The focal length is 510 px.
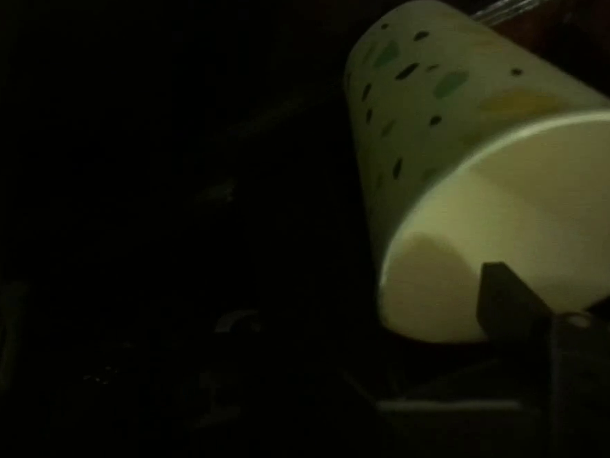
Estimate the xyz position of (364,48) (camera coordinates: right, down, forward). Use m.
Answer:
(0.023, -0.069, 0.195)

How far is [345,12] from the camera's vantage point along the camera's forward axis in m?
0.197

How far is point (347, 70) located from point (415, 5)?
0.035m

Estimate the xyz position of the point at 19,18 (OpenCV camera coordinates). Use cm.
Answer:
(-9.9, -7.3, 17.4)

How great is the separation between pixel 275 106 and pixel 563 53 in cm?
12.7

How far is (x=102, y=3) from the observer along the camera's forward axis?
17.5cm

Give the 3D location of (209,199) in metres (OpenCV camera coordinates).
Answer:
(-0.049, -0.015, 0.261)

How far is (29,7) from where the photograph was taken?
6.75 inches

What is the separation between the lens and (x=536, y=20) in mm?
216

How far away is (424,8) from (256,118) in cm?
8.3

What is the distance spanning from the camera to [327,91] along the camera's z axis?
0.223m

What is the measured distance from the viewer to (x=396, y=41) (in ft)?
0.584

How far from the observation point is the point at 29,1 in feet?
0.558

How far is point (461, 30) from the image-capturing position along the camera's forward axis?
16.7 cm

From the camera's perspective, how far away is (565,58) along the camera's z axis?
0.220 meters
